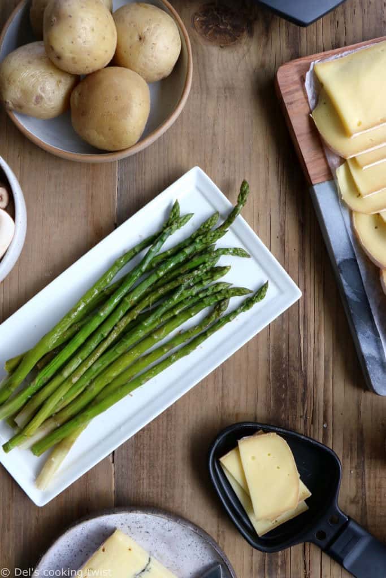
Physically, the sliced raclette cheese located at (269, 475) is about seven centimetres in length.
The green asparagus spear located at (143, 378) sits sixty-four centimetres from the camera.
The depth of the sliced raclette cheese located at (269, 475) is sixty-five centimetres.
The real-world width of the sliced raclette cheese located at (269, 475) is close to four centimetres.
